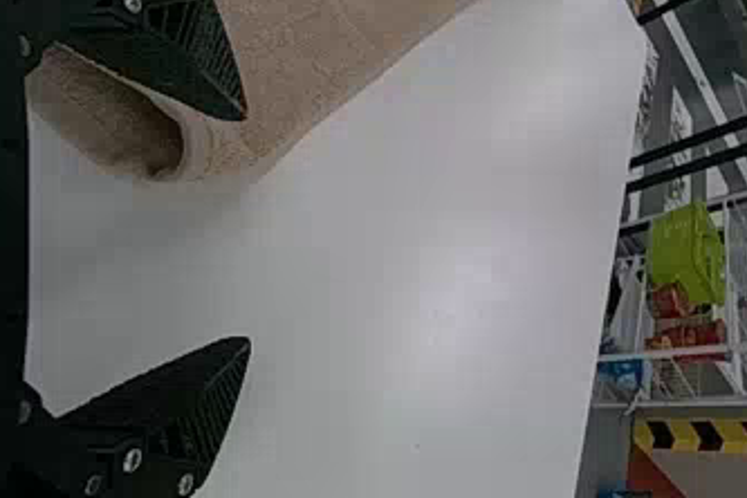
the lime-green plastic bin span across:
28.8 centimeters
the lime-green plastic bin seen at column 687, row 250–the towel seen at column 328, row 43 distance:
168.9 centimeters
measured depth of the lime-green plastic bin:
170.0 centimeters
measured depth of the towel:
32.1 centimeters
